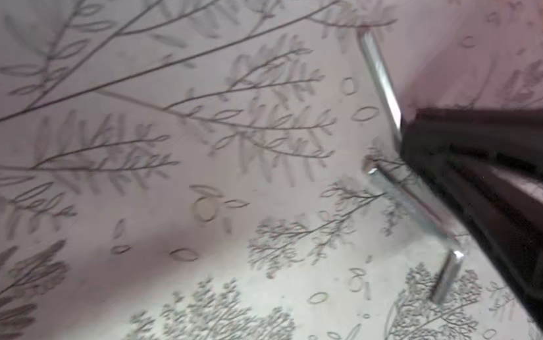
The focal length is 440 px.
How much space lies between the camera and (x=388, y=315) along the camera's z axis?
17.0cm

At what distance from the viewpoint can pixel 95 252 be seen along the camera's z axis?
12.3cm

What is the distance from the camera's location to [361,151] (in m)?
0.157

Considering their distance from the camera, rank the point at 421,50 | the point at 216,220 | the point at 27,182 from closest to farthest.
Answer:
the point at 27,182 → the point at 216,220 → the point at 421,50

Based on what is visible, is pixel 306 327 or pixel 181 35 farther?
pixel 306 327

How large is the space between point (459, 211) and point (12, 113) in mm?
137

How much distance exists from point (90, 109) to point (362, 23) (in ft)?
0.296

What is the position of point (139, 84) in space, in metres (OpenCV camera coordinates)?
(-0.035, -0.021, 0.124)

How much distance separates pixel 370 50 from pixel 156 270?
98 millimetres

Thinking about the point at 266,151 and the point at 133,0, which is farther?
the point at 266,151

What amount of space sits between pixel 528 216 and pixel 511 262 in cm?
1.9

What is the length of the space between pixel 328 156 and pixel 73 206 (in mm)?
79

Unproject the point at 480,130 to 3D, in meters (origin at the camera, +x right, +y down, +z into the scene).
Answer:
(0.065, -0.011, 0.133)

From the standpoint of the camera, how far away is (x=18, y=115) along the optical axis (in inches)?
4.46

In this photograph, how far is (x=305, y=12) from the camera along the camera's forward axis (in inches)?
5.61

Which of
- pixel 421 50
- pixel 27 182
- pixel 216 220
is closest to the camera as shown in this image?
pixel 27 182

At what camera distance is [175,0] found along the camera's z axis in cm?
12.6

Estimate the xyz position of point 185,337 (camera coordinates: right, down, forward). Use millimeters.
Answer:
(-26, 48, 136)

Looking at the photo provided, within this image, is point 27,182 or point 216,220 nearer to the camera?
point 27,182

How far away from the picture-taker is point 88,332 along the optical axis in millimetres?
125

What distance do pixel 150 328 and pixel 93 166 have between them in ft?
0.155

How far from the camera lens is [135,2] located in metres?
0.122

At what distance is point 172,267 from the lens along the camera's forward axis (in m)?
0.133
